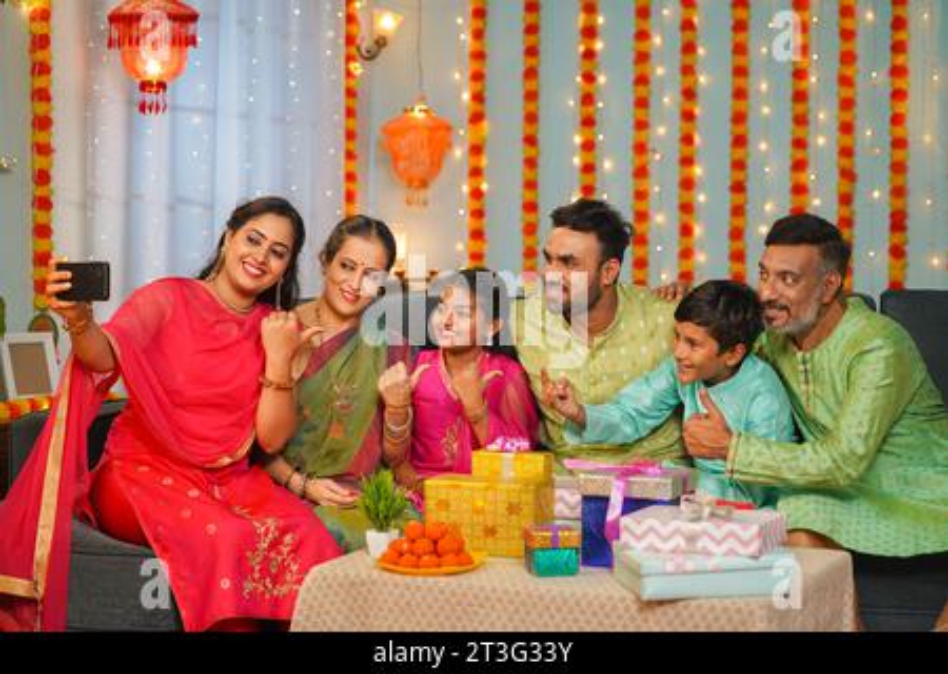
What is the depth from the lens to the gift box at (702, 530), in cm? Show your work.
Opposite edges: (619, 527), (786, 533)
Actual size parallel to the image plane: about 31.0 cm
Size in pixels = sqrt((786 - 619)^2 + (533 - 527)^2) = 167 px
Focal length: about 1340 px
Depth = focal length * actual size / size in pixels = 1340 * 31.0 / 167 = 248.7 cm
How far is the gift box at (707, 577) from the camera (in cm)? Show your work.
Opposite edges: (615, 575), (801, 577)
Actual size parallel to the image plane: about 32.9 cm
Size in pixels = sqrt((801 - 615)^2 + (577 - 575)^2) = 186 px
Depth = focal length * actual size / size in pixels = 1340 * 32.9 / 186 = 237.0 cm
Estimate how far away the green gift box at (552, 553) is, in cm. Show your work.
Opposite edges: (524, 549), (581, 549)
Actual size parallel to the image plane: about 10.6 cm
Size in pixels = 581 - 524 = 57 px
Depth = focal length * actual size / size in pixels = 1340 * 10.6 / 57 = 249.2 cm
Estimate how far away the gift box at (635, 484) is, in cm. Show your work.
Opposite edges: (578, 488), (685, 484)
Actual size parallel to the image plane: about 21.9 cm
Size in pixels = sqrt((685 - 578)^2 + (488 - 484)^2) = 107 px
Depth = focal length * actual size / size in pixels = 1340 * 21.9 / 107 = 274.3 cm
